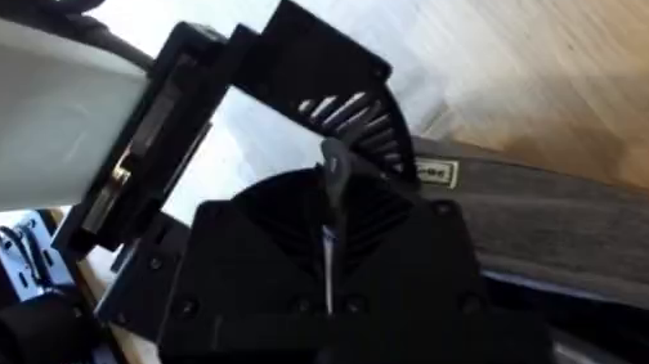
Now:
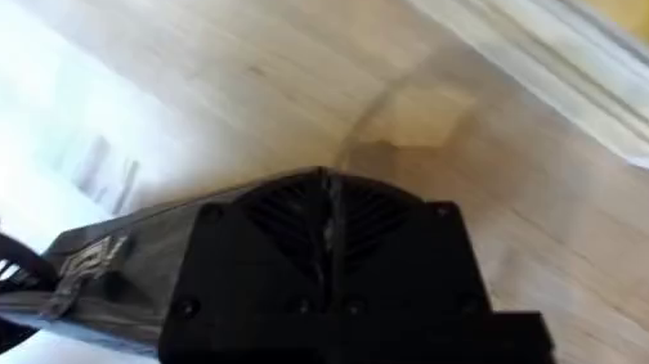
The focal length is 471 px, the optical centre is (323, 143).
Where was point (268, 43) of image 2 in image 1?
out of view
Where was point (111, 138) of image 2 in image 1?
[431, 83]
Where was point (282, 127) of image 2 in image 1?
out of view
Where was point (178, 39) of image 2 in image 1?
[578, 2]
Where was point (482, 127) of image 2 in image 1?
out of view
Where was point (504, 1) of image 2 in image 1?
out of view
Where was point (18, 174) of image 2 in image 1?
hidden
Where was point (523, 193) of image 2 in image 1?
out of view
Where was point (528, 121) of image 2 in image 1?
out of view
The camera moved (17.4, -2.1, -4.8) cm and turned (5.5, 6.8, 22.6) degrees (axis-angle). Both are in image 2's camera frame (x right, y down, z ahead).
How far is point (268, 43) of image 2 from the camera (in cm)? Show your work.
Same point in image 1: out of view, so can't triangulate
Estimated depth ~ 31.2 cm
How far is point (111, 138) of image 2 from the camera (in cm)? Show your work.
Same point in image 1: (431, 83)
Lens distortion: small
Without the rotation = (431, 83) rotated by (-5.5, -6.8, -22.6) degrees = (352, 103)
Parallax in x = 352 - 111 = 241 px
Pixels from centre = 352 - 323 = 29 px
Depth = (focal length * move right - pixels from centre * move ahead) / parallax = (471 * 17.4 - 29 * (-4.8)) / 241 = (8195.4 - (-139.2)) / 241 = 8334.6 / 241 = 34.6 cm
